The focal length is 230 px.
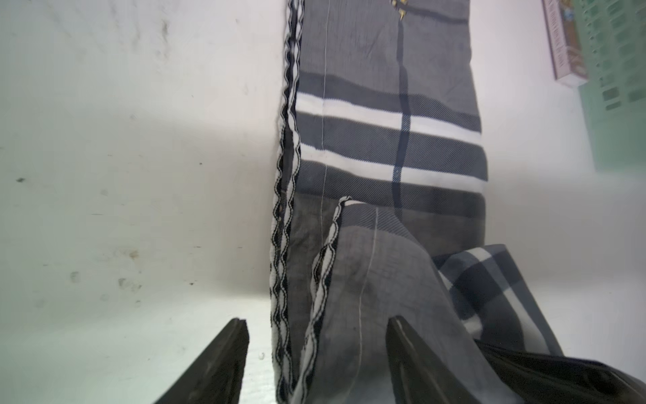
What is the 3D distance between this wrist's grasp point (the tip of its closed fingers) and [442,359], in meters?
0.07

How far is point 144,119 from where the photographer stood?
14.4cm

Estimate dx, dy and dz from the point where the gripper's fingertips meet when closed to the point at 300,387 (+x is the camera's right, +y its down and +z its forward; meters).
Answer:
(-0.009, 0.028, 0.005)

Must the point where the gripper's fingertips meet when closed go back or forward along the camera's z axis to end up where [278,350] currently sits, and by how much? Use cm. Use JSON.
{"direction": "forward", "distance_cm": 5.0}

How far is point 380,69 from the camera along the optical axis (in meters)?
0.21

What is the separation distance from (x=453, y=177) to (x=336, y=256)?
0.522 ft

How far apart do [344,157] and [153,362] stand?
17.5 centimetres

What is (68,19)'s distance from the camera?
0.14m

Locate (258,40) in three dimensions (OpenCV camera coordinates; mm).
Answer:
(-49, -116, 177)

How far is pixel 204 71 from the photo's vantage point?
0.16 m

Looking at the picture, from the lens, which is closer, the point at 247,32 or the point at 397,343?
the point at 397,343

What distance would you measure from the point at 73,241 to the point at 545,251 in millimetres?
420

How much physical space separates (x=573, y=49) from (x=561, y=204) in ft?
0.72

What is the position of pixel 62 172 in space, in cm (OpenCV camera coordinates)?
(-14.5, -1.4, 12.7)

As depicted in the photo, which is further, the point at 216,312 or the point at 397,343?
the point at 216,312

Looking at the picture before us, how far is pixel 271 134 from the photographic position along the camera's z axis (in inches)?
6.68

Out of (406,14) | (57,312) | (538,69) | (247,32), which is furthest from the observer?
(538,69)

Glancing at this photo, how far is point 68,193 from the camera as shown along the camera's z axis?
0.13m

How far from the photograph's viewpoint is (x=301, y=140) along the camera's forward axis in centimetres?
17.6

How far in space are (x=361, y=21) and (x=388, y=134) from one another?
0.342ft

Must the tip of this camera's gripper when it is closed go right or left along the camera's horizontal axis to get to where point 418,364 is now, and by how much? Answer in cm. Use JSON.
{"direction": "right", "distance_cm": 2.9}

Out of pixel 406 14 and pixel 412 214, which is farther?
pixel 406 14

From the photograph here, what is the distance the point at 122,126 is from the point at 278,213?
109mm

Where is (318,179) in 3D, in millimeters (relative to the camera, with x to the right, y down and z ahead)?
(-2, -14, 176)

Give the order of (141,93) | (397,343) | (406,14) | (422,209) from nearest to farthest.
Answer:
1. (397,343)
2. (141,93)
3. (422,209)
4. (406,14)

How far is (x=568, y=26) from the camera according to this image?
1.075 feet

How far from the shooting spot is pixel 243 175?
15.9 centimetres
